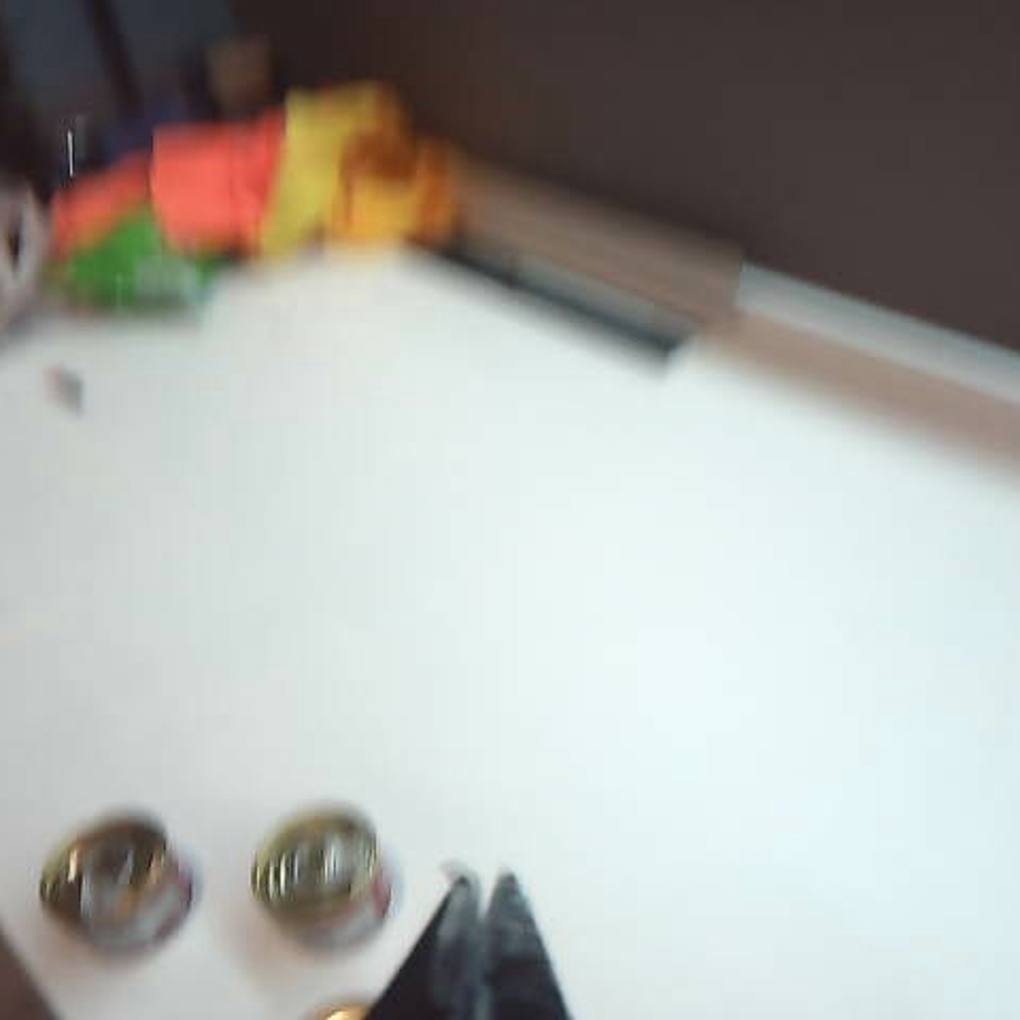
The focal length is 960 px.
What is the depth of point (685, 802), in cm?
47.4
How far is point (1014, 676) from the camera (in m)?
0.521
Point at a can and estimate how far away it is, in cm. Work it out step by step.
Location: (117, 887)
Edges: (78, 831), (153, 942)
Span in the image = √((153 − 78)² + (942 − 831)²) = 134 px
Physical span ≈ 6.0 cm
Depth = focal length × physical span ÷ span in the image = 960 × 6.0 ÷ 134 = 43.0 cm
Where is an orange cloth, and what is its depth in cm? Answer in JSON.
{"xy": [213, 171], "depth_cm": 93.9}
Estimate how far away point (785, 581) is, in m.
0.584
